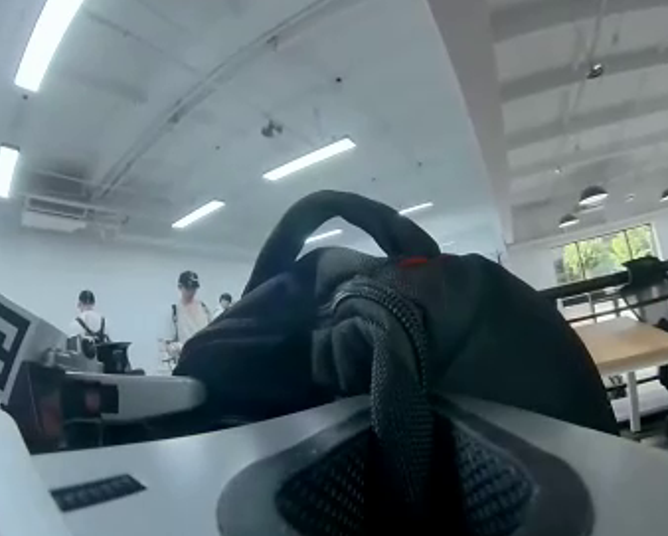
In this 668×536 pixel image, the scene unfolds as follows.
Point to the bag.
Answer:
(412, 305)

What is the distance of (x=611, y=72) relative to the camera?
2.515 meters

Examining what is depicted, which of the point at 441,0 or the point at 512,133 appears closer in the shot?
the point at 441,0

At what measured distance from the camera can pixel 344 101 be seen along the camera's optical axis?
11.565ft

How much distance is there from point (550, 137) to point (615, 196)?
3296mm

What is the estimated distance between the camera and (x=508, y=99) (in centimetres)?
343.2

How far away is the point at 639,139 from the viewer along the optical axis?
3.863m

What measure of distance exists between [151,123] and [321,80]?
2006 millimetres

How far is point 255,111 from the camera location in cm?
351.7

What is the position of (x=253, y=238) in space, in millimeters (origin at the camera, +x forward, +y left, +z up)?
(7049, 1858, 667)

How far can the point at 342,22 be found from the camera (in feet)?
7.580

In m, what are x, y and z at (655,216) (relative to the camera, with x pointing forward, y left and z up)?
(4.690, -7.910, 1.205)

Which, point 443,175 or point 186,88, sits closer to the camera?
point 186,88

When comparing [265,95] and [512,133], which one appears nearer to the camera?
[265,95]

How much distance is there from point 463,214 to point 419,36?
4.632m

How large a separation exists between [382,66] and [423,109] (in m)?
1.125

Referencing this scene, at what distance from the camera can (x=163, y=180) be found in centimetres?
479.1

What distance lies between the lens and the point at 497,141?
1.882 m
